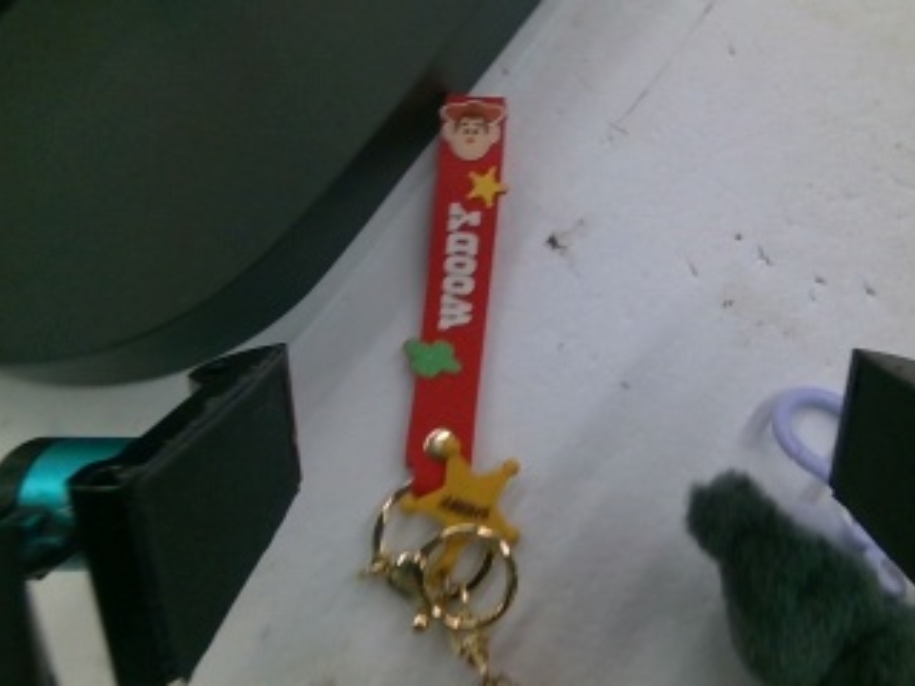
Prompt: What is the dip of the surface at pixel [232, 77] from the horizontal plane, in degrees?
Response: about 0 degrees

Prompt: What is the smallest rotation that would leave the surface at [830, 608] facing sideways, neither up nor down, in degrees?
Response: about 81 degrees

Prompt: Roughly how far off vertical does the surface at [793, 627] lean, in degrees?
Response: about 76 degrees

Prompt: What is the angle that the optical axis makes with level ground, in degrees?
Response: about 76 degrees

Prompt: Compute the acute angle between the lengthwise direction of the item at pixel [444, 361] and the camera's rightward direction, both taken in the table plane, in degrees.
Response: about 83 degrees

